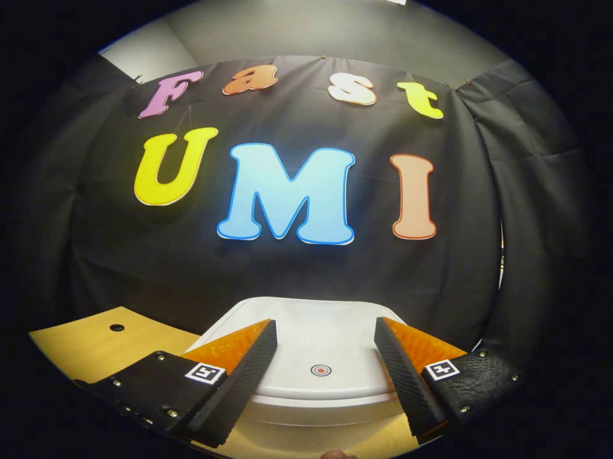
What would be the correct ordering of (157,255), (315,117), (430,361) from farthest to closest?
(315,117) > (157,255) > (430,361)

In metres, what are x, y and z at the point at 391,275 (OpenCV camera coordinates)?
(0.233, 0.147, 0.512)

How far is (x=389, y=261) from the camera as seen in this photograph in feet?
1.688

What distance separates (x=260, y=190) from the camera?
0.503 m

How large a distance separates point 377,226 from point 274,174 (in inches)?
12.42

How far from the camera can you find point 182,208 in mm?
488

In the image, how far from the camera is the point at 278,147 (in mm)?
523

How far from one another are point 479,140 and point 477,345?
94.9cm

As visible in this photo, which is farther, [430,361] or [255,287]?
[255,287]

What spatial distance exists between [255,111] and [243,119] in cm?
5.0

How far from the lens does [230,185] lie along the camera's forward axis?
0.507 meters

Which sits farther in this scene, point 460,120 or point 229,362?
point 460,120

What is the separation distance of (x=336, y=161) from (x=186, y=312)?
2.141ft

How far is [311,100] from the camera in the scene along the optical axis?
21.52 inches

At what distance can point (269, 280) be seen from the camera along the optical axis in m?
0.492

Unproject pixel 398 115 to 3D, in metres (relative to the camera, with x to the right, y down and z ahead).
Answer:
(0.309, -0.460, 0.548)

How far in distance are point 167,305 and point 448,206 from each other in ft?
3.120

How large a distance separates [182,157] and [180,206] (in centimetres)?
17.3

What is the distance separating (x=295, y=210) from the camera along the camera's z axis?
1.647ft

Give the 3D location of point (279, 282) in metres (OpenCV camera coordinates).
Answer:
(-0.071, 0.152, 0.493)

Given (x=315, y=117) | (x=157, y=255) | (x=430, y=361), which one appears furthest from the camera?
(x=315, y=117)

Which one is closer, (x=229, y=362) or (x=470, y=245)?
(x=229, y=362)

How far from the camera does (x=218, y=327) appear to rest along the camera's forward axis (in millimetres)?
176
